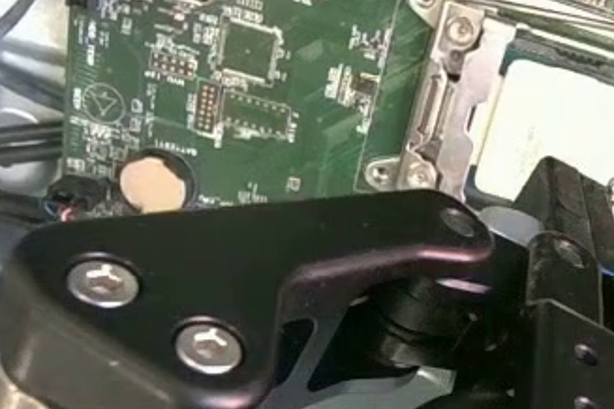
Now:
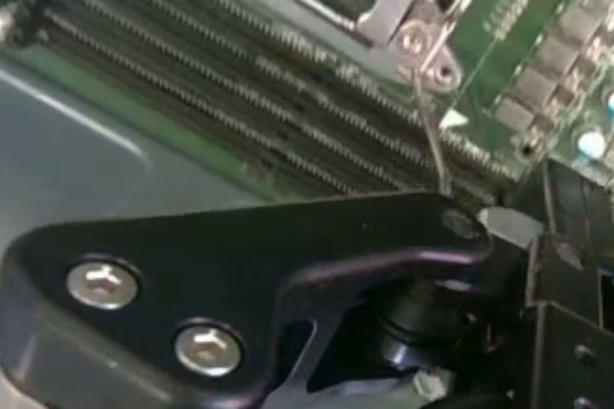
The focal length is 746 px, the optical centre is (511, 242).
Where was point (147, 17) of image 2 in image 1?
hidden
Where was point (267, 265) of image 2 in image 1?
on the gripper
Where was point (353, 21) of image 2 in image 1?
hidden
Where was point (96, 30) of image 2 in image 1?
hidden
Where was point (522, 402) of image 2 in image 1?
on the gripper
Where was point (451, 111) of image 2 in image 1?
out of view
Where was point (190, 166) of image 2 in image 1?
hidden
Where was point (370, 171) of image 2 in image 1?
hidden
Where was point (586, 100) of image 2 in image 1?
out of view
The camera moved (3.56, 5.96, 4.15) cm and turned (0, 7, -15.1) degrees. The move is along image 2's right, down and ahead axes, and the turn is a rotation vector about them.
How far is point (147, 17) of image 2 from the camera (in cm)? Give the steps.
Same point in image 1: hidden, so can't triangulate
Depth: about 20.4 cm
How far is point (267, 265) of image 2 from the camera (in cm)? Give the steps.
Same point in image 1: it moves with the camera, so can't triangulate
Depth: about 8.4 cm
